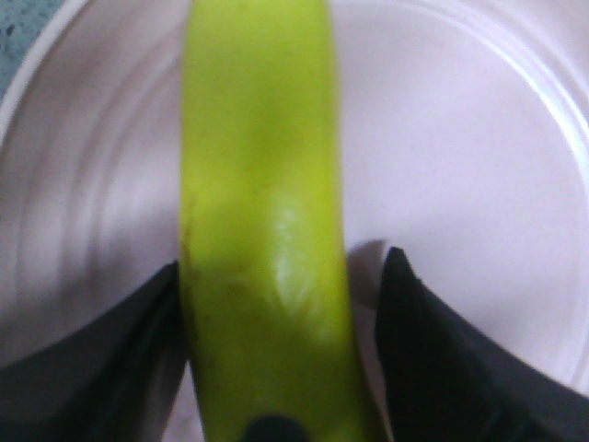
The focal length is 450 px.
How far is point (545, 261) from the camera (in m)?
0.138
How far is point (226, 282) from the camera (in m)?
0.098
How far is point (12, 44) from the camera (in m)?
0.124
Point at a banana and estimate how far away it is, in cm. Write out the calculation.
Pixel: (264, 280)
Opposite edges: (180, 235), (341, 214)
Span in the image = sqrt((341 - 180)**2 + (235 - 214)**2) = 162 px
True span ~ 3.8 cm
Depth = focal length * true span / span in the image = 450 * 3.8 / 162 = 10.6 cm
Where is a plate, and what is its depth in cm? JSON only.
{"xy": [465, 138], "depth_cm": 13.6}
